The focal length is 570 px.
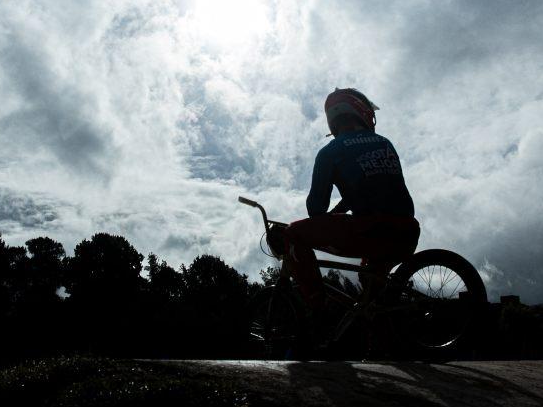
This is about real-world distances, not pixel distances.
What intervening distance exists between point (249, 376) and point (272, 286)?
12.5ft

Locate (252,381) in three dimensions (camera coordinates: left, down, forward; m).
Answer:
(0.13, 1.19, 3.86)

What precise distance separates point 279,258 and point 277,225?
0.43 meters

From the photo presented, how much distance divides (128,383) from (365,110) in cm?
467

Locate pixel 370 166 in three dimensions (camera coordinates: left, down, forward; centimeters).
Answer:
(-106, -40, 617)

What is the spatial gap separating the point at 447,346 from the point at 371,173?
1.95 m

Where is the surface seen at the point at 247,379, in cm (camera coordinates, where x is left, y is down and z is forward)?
(16, 119, 390)

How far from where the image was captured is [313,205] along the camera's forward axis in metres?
6.50

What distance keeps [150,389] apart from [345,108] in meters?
4.55

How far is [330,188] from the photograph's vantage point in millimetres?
6499

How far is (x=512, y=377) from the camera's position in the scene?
502cm

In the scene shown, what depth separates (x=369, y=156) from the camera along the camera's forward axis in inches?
245

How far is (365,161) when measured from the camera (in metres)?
6.20

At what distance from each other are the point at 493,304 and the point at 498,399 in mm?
2208

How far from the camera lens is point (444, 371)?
5.00 metres

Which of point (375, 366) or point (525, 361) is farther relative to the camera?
point (525, 361)

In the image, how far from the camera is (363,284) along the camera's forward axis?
629 centimetres

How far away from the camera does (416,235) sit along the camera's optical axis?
20.4 feet

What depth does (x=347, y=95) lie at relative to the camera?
7.15m
